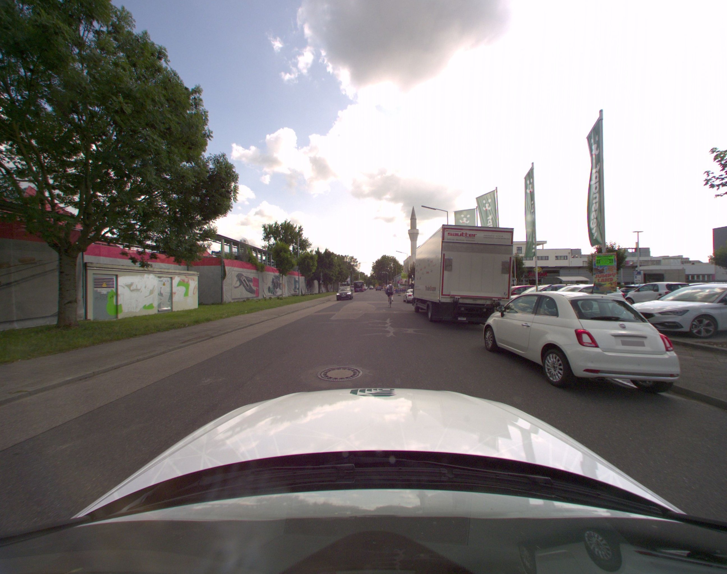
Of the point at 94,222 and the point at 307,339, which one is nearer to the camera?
the point at 307,339

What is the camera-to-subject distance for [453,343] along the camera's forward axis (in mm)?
7261

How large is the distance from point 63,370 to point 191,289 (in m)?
15.7

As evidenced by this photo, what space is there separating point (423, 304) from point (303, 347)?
906 cm

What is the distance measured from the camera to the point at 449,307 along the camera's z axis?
34.4ft

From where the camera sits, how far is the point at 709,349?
238 inches

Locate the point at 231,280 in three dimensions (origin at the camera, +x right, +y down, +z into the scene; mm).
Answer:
(-12626, -430, 25074)

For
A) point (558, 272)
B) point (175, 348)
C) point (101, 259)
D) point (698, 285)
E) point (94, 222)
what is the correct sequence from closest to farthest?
point (175, 348) → point (698, 285) → point (94, 222) → point (101, 259) → point (558, 272)

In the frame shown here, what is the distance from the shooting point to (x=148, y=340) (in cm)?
873

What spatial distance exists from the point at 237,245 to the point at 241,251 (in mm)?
1548

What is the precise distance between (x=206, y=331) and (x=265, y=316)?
17.5 feet

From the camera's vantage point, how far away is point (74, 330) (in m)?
9.06

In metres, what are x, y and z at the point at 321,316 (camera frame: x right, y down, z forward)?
(-2.44, 1.61, 14.20)

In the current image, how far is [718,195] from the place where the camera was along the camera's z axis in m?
8.02

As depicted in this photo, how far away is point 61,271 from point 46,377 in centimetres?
964

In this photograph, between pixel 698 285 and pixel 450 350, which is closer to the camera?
pixel 450 350

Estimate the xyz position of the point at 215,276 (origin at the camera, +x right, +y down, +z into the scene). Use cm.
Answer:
(-1333, -77, 2371)

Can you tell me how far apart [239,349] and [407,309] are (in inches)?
481

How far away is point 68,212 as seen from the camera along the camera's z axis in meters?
7.50

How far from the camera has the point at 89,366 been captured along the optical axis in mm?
5899

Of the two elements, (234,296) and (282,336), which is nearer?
(282,336)

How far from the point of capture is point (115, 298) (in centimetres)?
1396

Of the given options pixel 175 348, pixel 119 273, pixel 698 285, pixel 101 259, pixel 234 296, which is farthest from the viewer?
pixel 234 296
